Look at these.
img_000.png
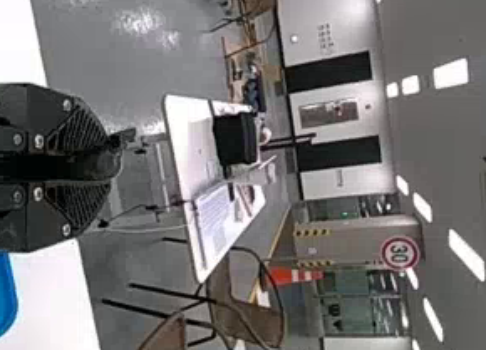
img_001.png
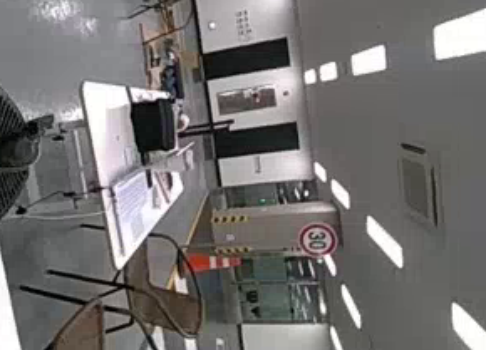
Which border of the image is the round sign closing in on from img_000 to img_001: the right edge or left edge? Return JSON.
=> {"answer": "left edge"}
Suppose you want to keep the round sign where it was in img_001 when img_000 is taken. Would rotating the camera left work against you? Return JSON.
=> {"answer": "yes"}
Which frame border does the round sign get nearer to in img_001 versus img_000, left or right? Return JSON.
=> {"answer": "left"}
